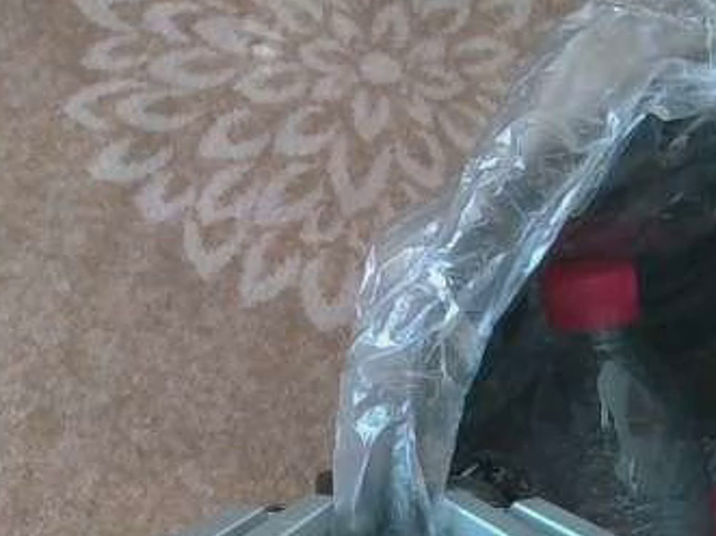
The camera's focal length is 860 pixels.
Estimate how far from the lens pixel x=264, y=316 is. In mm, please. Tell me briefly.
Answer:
Roughly 539 mm from the viewpoint.
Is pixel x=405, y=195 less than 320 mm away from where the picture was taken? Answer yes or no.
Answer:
No
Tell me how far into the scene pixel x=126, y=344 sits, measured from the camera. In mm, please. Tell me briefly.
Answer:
514 mm from the camera.
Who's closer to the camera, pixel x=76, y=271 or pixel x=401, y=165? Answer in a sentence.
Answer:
Pixel x=76, y=271 sits closer.
